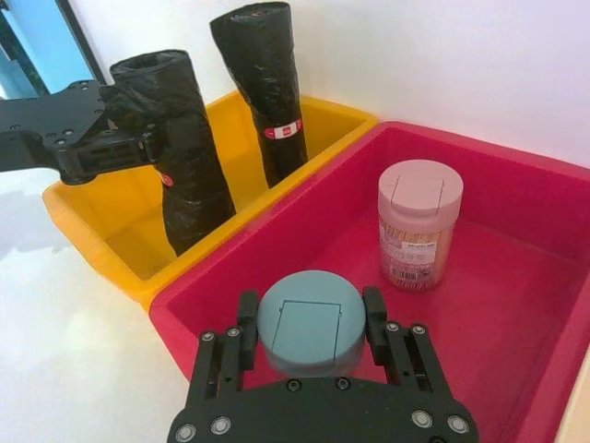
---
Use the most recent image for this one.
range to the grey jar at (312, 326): 15.0 cm
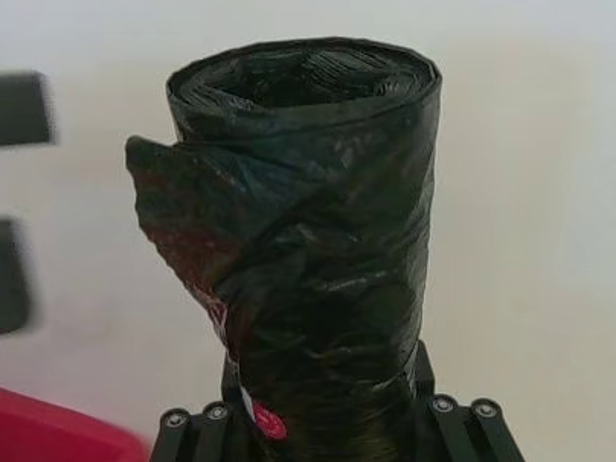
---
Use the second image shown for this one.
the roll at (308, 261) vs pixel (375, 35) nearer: the roll at (308, 261)
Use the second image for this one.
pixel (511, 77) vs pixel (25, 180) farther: pixel (25, 180)
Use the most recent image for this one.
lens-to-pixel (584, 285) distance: 25.4 cm
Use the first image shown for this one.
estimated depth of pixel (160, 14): 46.4 cm
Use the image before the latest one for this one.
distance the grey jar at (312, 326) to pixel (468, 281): 15.4 cm
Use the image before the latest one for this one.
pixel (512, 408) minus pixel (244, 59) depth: -6.1 cm
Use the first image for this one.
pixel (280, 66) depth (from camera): 26.7 cm
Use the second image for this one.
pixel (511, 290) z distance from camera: 26.3 cm
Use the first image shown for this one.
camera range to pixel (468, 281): 25.3 cm
